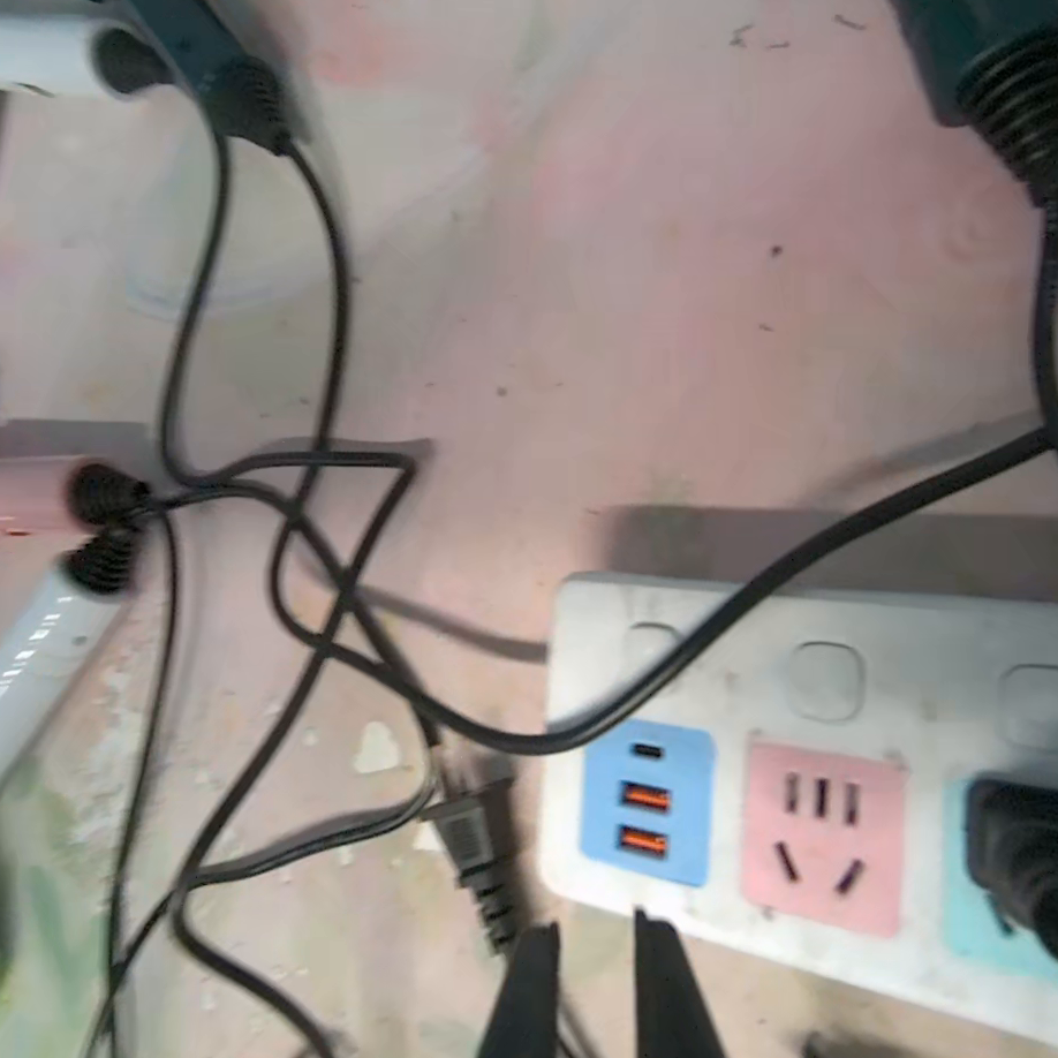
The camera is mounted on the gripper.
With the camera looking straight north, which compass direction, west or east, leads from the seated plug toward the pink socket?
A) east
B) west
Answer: B
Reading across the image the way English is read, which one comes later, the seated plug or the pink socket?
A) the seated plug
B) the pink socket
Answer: A
